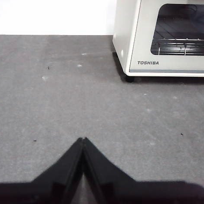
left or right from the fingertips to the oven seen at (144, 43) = right
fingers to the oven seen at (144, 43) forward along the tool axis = 27.0 cm
